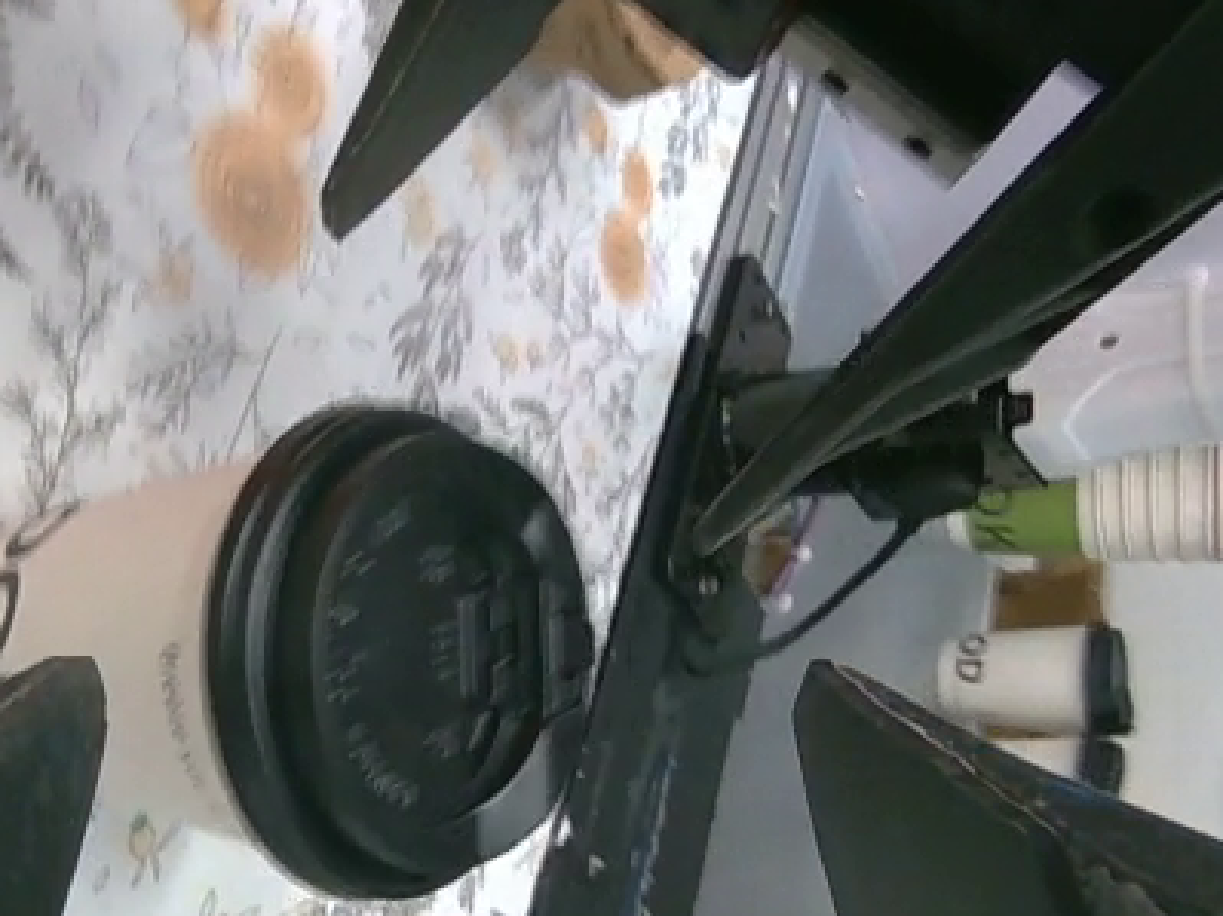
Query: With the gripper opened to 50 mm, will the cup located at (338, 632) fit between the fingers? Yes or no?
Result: no
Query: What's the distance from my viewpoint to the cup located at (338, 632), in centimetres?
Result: 19.0 cm
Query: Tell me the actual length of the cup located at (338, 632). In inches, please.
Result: 4.6 in
